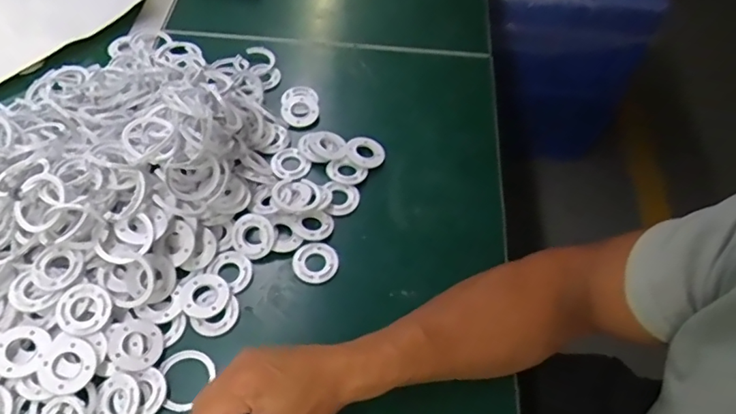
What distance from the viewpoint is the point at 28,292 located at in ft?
1.52

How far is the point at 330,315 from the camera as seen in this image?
499mm

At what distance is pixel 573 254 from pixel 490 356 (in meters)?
0.11

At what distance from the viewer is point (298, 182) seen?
1.859ft

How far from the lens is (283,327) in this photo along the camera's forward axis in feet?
1.62

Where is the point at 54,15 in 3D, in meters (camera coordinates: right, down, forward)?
(-0.447, -0.273, 0.751)

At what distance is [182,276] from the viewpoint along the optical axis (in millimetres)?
518

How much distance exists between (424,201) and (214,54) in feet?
1.11

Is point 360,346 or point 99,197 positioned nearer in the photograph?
point 360,346

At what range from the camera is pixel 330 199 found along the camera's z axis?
1.835 feet

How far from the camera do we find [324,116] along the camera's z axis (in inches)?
24.89

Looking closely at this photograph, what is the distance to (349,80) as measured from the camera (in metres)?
0.69

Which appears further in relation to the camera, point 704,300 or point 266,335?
point 266,335

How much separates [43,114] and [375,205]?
359mm

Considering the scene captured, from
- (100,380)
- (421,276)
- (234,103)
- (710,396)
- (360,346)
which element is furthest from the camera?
(234,103)

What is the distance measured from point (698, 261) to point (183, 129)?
421 mm

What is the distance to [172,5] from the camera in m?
0.75

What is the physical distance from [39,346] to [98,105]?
0.27m

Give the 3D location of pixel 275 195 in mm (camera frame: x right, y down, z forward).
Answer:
(-95, -12, 542)

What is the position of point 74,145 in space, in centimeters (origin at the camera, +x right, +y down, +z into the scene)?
(-28.9, -6.1, 52.0)

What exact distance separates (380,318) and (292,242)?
12.0 cm

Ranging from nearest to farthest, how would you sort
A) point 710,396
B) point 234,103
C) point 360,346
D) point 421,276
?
1. point 710,396
2. point 360,346
3. point 421,276
4. point 234,103

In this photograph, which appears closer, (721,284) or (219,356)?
(721,284)
